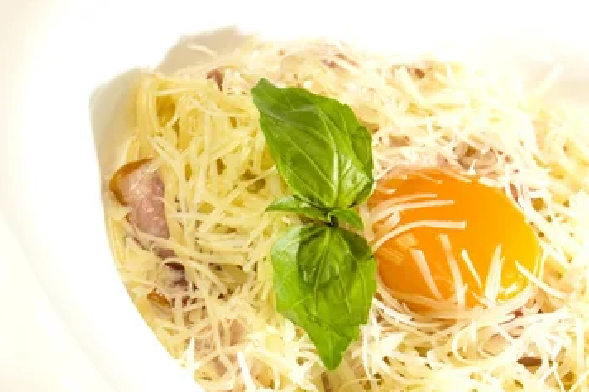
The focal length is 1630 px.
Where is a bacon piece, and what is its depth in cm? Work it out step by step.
Location: (143, 199)
Endpoints: (131, 162), (159, 253)
Apparent size = √((159 - 131)² + (253 - 162)²) = 95 px
True size ≈ 2.2 cm
Distance from the camera = focal length × true size / apparent size = 1630 × 2.2 / 95 = 37.7 cm
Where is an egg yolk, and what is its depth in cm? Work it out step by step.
Location: (450, 240)
Endpoints: (369, 212), (535, 272)
Apparent size = √((535 - 369)² + (272 - 212)²) = 177 px
True size ≈ 3.9 cm
Distance from the camera = focal length × true size / apparent size = 1630 × 3.9 / 177 = 35.9 cm
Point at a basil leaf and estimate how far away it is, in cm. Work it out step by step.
Location: (325, 285)
Endpoints: (311, 224), (339, 363)
Apparent size = √((339 - 311)² + (363 - 224)²) = 142 px
True size ≈ 3.0 cm
Distance from the camera = focal length × true size / apparent size = 1630 × 3.0 / 142 = 34.4 cm
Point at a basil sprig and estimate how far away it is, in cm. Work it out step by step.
Location: (328, 202)
Endpoints: (305, 90), (335, 368)
Apparent size = √((335 - 305)² + (368 - 90)²) = 280 px
True size ≈ 6.0 cm
Distance from the camera = focal length × true size / apparent size = 1630 × 6.0 / 280 = 34.9 cm
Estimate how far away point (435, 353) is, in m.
0.36
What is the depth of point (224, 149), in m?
0.37
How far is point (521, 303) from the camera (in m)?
0.36
